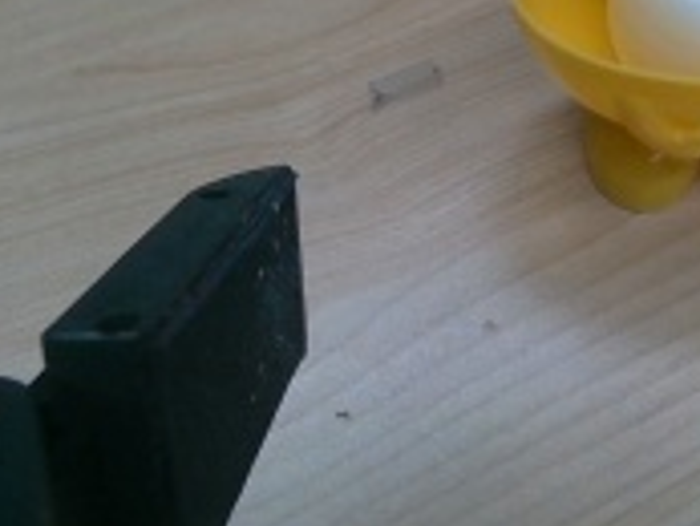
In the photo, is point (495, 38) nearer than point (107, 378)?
No

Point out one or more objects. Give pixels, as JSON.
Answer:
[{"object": "small clear scrap", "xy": [402, 82]}]

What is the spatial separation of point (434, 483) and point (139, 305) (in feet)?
0.413

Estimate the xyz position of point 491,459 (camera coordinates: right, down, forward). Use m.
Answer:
(0.030, 0.041, 0.189)

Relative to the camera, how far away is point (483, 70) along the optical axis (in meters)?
0.239

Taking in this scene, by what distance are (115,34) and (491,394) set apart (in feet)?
0.484

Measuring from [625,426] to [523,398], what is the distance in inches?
0.90

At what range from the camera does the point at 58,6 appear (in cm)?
26.5

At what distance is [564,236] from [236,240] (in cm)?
14.1

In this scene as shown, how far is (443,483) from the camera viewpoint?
0.188 m

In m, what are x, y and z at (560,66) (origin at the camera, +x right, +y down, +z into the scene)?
(0.044, -0.041, 0.177)

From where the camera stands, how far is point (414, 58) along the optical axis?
244 mm

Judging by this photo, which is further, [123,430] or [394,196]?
[394,196]

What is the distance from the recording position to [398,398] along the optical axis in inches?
7.77

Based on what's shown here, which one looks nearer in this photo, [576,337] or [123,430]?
[123,430]

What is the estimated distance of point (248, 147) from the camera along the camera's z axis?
0.234m

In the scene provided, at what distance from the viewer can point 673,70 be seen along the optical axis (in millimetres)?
175

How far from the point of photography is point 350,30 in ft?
0.822
